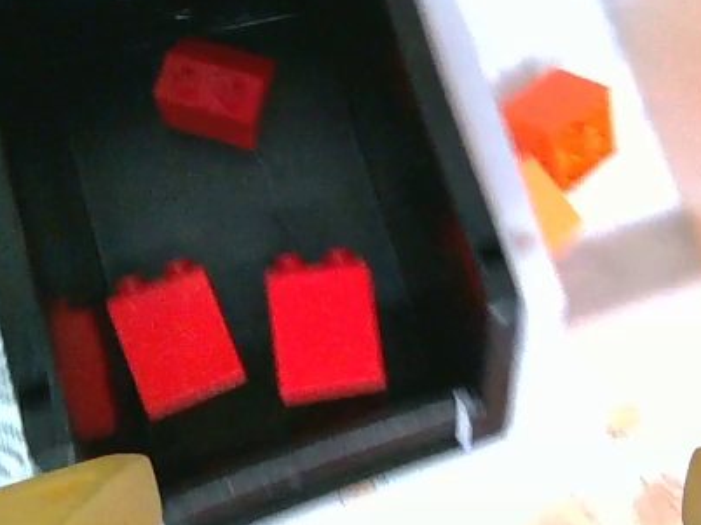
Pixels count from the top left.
Prompt: Would the fingertips overshoot the orange brick at column 560, row 124 if the gripper advanced 30 centimeters? Write 1 for yes and 0 for no.
Response: 1

Prompt: From the camera's perspective, does the orange brick at column 560, row 124 sit right or left of the hand?
Response: right

